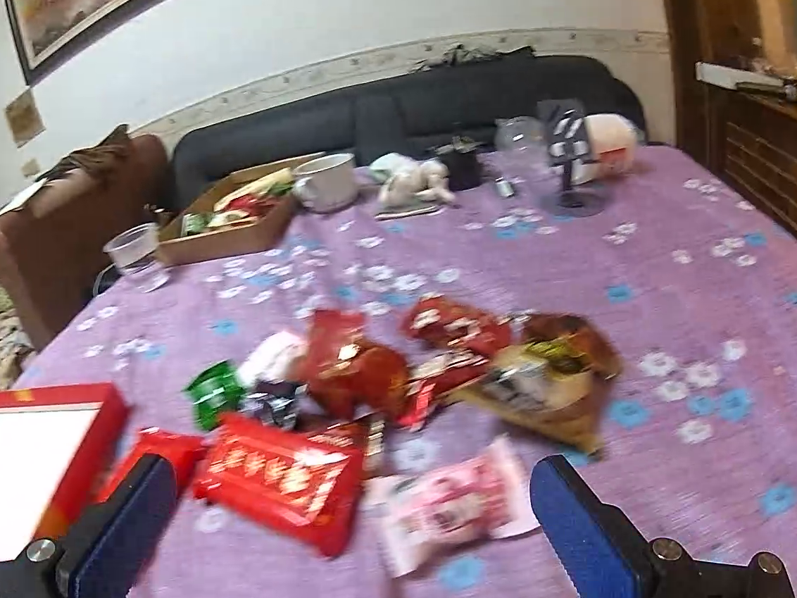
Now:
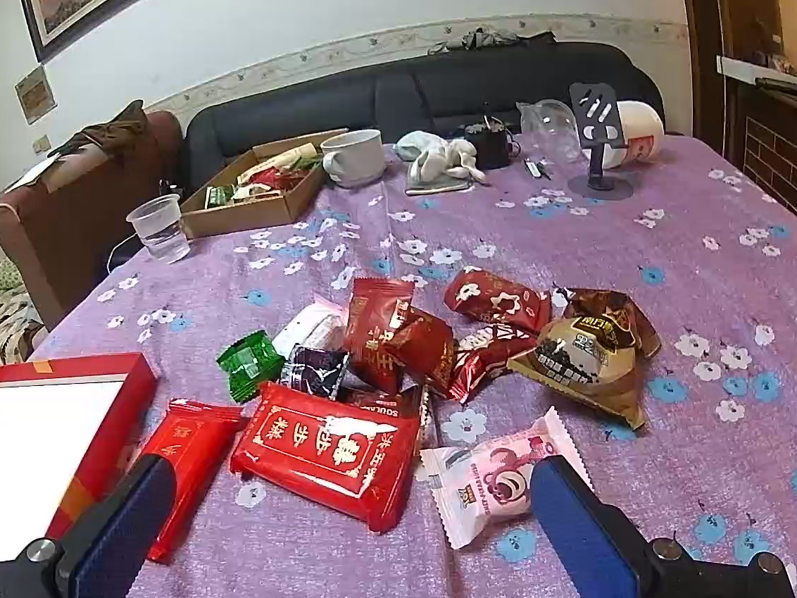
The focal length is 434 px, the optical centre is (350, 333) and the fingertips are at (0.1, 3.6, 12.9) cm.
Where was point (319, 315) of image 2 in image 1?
[280, 345]
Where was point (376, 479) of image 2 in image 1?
[325, 507]
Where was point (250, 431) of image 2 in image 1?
[208, 460]
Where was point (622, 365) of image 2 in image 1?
[575, 390]
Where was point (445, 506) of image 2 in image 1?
[389, 534]
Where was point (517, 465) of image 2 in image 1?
[460, 494]
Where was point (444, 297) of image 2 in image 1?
[402, 325]
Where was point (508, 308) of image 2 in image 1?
[463, 334]
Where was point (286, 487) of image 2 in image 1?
[241, 514]
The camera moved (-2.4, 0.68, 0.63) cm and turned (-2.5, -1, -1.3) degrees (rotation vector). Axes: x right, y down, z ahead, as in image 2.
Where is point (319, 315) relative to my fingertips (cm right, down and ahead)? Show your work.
Same point in image 1: (280, 345)
Lens distortion: small
Corrected for the turn = (280, 345) rotated by (2.5, 1, 1.3) degrees = (288, 325)
Shift in x = 288 - 319 = -31 px
Pixels from centre = 288 - 350 = -62 px
Depth = (focal length * move right - pixels from centre * move ahead) / shift = (434 * (-2.4) - (-62) * 0.63) / (-31) = (-1041.6 - (-39.06)) / (-31) = -1002.54 / (-31) = 32.3 cm
Right of the camera = (x - centre x) * depth / focal length = (319 - 350) * 32.3 / 434 = -2.3 cm
Down from the camera = (y - centre y) * depth / focal length = (315 - 333) * 32.3 / 434 = -1.3 cm
From the fingertips = (right, down, depth) - fingertips = (-2.3, -1.3, 32.3) - (0.1, 3.6, 12.9) = (-2.4, -4.9, 19.4) cm
Would closing now pinch that exact spot? no
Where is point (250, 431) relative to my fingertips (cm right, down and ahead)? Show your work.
Same point in image 1: (208, 460)
Lens distortion: too large to triangulate
Estimated depth: about 23.9 cm
Right of the camera: about -5.7 cm
Down from the camera: about 5.6 cm
From the fingertips = (right, down, depth) - fingertips = (-5.7, 5.6, 23.9) - (0.1, 3.6, 12.9) = (-5.8, 2.0, 11.0) cm
Would closing now pinch that exact spot? no
